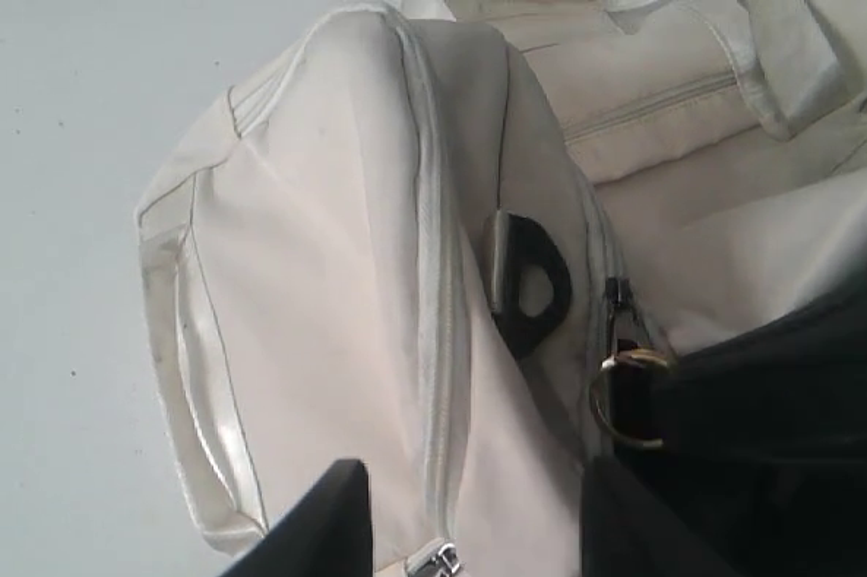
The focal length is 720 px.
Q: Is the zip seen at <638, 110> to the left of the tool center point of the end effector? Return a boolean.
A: False
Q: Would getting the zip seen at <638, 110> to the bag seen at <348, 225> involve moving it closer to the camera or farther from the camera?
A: Closer
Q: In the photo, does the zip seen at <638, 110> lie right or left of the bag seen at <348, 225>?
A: Right
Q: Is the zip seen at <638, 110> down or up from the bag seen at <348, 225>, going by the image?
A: Up
